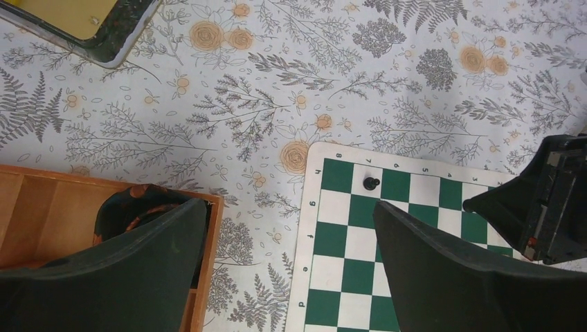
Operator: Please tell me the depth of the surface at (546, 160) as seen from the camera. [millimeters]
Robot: It's 218 millimeters away.
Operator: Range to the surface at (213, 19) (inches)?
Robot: 14.1 inches.
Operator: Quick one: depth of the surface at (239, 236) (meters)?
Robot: About 0.324 meters from the camera.
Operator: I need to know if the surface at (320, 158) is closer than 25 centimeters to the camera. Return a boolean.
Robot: false
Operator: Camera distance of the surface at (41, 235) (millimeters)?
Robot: I'd estimate 290 millimeters.
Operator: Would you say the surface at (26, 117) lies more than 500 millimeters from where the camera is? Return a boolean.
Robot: false
